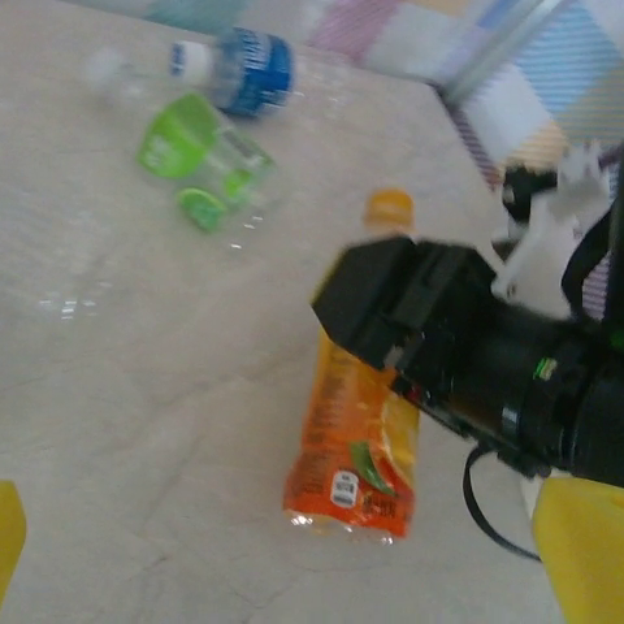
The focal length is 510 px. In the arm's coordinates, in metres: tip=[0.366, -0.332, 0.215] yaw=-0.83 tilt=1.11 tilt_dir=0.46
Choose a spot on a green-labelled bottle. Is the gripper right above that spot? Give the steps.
Green-labelled bottle: at (206, 163)
Going straight down, the gripper lands at: (75, 592)
Offset right in the picture ≈ 0.023 m
Offset up in the picture ≈ 0.240 m
Picture right, in the arm's axes = (cos(yaw), sin(yaw)) = (cos(-0.83), sin(-0.83)) = (0.675, -0.738)
Picture up, in the arm's axes = (-sin(yaw), cos(yaw)) = (0.738, 0.675)
Move = offset right · picture right + offset up · picture up = 0.023 · (0.675, -0.738) + 0.240 · (0.738, 0.675) = (0.193, 0.145) m
New position = tip + move = (0.366, -0.332) + (0.193, 0.145) = (0.559, -0.187) m
Distance to move = √(0.193² + 0.145²) = 0.241 m
Lined up (within 0.02 m)? 0.241 ≥ 0.02, so no
